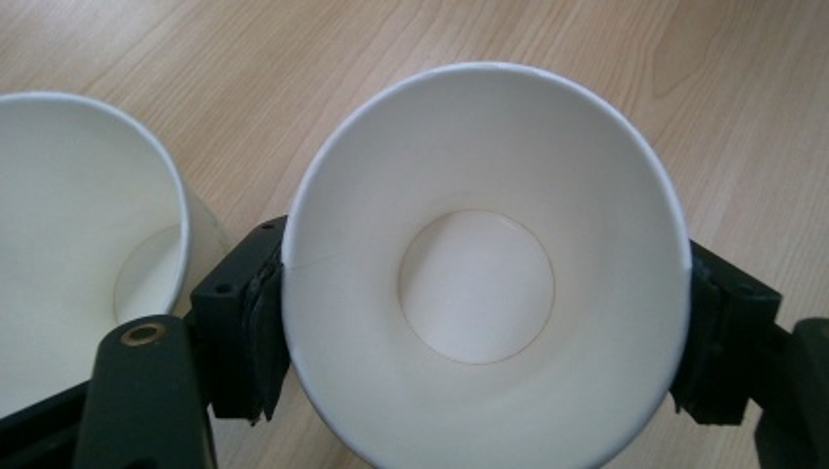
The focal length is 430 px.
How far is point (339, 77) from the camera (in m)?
0.19
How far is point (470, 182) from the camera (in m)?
0.12
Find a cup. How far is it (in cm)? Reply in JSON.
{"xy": [487, 256], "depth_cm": 13.7}
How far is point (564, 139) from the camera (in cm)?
9.2
